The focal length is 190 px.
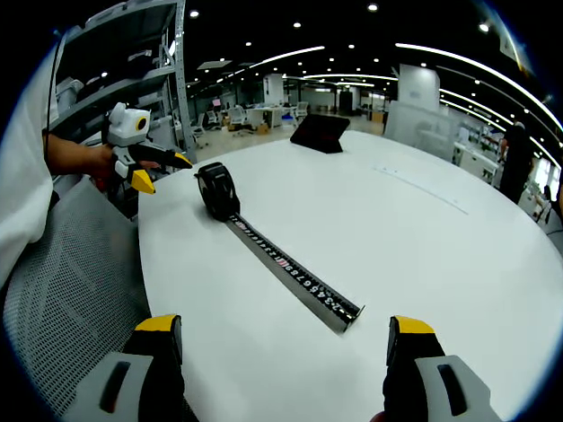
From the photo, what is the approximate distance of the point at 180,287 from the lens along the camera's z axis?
0.187 metres

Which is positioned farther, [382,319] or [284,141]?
[284,141]

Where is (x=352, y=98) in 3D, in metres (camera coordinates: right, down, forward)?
(2.198, -3.601, 4.951)

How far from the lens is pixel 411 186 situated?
0.360 metres

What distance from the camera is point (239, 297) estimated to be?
0.179 meters

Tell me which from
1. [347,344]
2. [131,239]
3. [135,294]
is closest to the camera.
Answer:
[347,344]

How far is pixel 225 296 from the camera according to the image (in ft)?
0.587

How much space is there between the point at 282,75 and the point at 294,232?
6519 millimetres

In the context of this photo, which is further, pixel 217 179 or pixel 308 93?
pixel 308 93

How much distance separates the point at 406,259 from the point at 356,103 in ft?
20.834

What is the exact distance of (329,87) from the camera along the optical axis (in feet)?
17.114

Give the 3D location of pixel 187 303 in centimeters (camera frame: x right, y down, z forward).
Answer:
(-10.3, 9.9, 17.0)

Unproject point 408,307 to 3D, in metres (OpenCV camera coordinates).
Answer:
(0.133, 0.099, 0.148)

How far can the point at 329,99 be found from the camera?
5227mm

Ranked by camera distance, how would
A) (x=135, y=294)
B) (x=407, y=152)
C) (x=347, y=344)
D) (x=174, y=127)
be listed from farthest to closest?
(x=174, y=127) > (x=407, y=152) > (x=135, y=294) > (x=347, y=344)

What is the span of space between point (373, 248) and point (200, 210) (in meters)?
0.292

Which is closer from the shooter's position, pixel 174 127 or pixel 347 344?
pixel 347 344

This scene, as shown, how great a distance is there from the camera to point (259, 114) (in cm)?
423.5

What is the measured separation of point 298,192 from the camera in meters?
0.346

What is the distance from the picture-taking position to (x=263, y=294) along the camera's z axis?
0.595 ft

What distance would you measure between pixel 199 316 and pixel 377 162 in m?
0.525

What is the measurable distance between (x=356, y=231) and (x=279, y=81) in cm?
644.0

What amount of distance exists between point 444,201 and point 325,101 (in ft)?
20.322
